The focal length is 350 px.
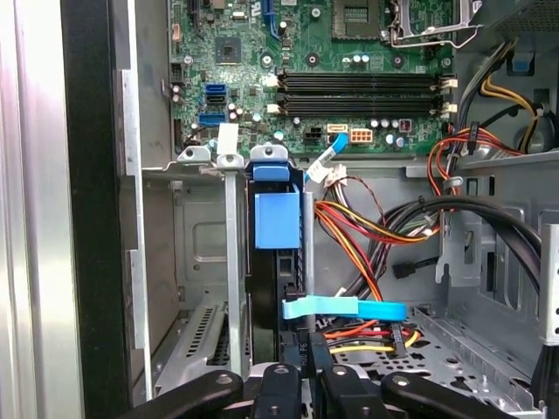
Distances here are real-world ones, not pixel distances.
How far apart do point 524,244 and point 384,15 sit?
0.717 ft

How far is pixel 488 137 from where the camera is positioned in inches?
10.72

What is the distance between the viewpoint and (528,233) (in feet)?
0.697

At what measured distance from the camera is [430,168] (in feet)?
0.974

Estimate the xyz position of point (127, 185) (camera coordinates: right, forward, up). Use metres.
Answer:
(-0.065, 0.148, 0.012)

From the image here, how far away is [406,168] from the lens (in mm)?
314

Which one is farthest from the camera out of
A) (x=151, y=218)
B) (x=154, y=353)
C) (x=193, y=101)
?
(x=193, y=101)

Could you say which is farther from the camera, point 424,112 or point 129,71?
point 424,112

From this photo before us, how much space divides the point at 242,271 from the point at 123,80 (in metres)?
0.099

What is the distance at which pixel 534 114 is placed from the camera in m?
0.263

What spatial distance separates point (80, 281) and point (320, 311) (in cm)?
10.4

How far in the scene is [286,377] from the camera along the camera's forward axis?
0.356 feet

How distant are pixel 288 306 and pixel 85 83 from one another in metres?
0.127

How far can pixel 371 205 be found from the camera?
0.321m

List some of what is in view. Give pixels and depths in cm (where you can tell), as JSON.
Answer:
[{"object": "flat blue cable", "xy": [345, 307]}, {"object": "motherboard", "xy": [349, 78], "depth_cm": 29.5}, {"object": "disk", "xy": [278, 263], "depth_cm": 16.8}]

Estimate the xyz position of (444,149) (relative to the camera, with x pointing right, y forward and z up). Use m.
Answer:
(0.146, 0.305, 0.057)

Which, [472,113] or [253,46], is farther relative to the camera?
[472,113]

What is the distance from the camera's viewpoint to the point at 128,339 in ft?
0.488
